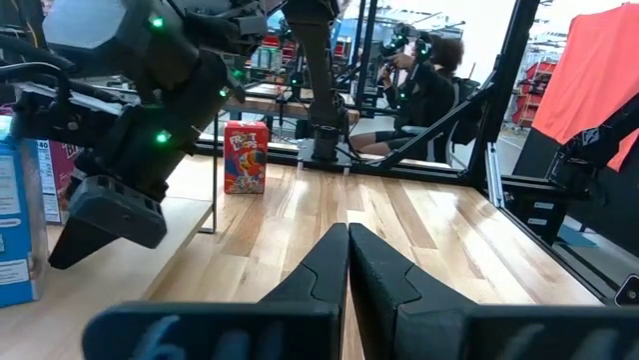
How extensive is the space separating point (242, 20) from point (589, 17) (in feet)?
12.679

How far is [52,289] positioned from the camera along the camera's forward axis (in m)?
0.255

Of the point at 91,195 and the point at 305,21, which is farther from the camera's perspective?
the point at 305,21

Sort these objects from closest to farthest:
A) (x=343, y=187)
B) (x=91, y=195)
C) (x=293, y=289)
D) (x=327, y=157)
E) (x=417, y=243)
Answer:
(x=293, y=289) < (x=91, y=195) < (x=417, y=243) < (x=343, y=187) < (x=327, y=157)

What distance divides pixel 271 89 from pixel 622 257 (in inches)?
112.80

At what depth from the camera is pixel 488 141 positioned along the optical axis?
740 millimetres

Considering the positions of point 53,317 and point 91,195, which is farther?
point 53,317

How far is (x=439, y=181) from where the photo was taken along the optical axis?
0.776m

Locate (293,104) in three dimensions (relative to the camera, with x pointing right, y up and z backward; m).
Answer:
(-0.159, 0.434, -1.802)

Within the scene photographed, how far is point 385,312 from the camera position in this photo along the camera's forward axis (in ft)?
0.214

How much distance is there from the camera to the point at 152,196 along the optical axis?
26.4cm

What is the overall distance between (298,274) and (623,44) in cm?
362.1

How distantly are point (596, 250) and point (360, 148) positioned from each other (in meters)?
2.655

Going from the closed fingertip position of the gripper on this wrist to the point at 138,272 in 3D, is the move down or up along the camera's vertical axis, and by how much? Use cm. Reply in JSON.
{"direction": "down", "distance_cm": 6.3}

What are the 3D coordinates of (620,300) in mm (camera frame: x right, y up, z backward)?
(353, -139, -379)

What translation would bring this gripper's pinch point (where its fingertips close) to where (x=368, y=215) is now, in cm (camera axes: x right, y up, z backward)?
(7.2, -3.8, -45.1)

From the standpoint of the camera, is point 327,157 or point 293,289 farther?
point 327,157

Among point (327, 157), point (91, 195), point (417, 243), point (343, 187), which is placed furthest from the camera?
point (327, 157)

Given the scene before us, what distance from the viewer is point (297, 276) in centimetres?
6.8

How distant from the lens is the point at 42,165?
31.3cm

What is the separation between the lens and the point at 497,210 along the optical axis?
648mm

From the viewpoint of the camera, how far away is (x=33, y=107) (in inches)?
8.33

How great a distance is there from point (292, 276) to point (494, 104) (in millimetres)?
774

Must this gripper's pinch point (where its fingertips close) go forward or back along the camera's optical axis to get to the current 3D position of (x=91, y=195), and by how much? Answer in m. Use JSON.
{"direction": "forward", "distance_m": 0.089}

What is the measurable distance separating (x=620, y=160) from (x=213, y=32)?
349.9 centimetres

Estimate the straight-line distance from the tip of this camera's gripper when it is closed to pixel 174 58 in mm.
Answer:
188

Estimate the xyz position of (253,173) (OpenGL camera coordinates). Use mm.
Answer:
(-122, 16, -577)
